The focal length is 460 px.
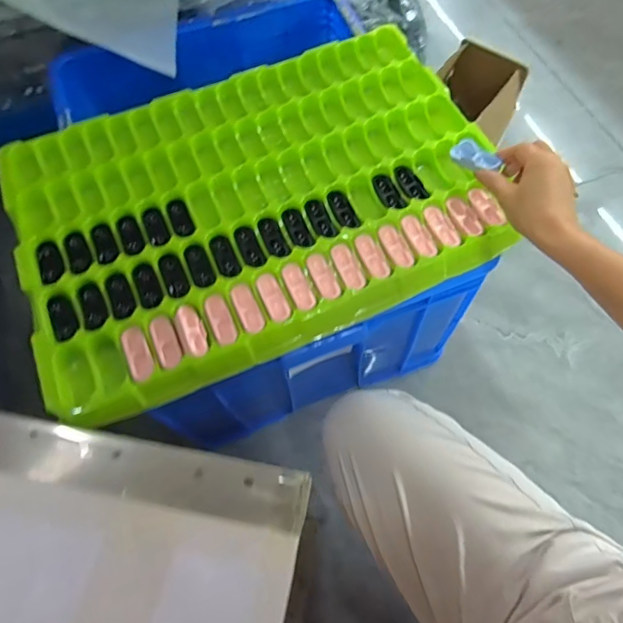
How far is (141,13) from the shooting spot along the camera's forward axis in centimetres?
69.6

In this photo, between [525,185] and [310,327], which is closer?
[525,185]

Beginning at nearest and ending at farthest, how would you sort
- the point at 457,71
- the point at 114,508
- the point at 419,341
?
the point at 114,508 < the point at 419,341 < the point at 457,71

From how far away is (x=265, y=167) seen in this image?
1.980 feet

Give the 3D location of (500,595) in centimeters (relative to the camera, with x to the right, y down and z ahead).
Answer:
(17.4, 26.2, 42.4)

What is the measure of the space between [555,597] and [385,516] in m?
0.171

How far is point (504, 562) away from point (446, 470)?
9.6 cm

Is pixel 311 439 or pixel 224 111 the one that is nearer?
pixel 224 111

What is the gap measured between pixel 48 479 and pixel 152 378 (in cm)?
16.8

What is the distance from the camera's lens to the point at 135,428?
581 millimetres

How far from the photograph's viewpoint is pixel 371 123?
2.030 feet

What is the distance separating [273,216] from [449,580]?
442 millimetres

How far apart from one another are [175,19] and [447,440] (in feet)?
2.346

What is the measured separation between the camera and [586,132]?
1.168m

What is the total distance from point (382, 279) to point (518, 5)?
140.2 centimetres

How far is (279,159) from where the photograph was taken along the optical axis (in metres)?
0.609

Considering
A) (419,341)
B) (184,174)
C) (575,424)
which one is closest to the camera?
(184,174)

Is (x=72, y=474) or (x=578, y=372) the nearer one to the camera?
(x=72, y=474)

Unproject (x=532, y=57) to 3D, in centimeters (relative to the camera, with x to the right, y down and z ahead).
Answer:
(61.8, -71.0, 125.1)

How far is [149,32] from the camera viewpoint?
0.710 metres

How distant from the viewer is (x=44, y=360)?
490 millimetres

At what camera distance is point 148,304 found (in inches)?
21.02

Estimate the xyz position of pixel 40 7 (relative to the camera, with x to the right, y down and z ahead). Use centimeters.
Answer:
(-38.0, -42.8, 66.2)
